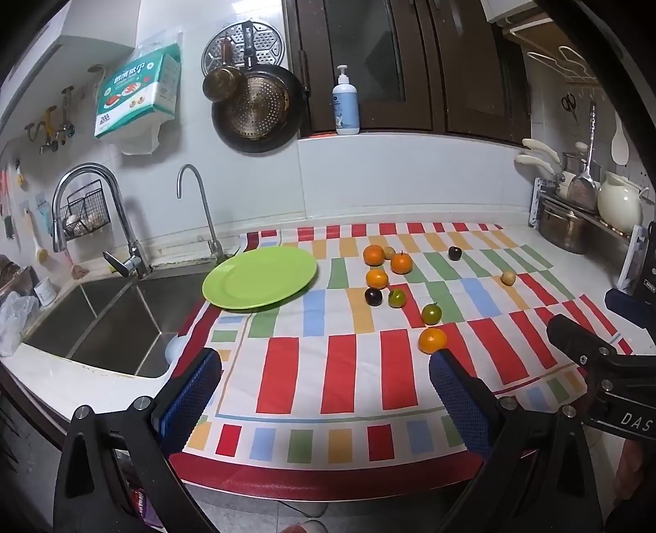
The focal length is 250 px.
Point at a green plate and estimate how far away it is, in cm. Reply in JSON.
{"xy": [263, 276], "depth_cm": 47.3}
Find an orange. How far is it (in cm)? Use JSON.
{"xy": [431, 339], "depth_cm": 26.9}
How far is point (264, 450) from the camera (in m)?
0.194
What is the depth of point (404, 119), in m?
0.557
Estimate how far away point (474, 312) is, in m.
0.328
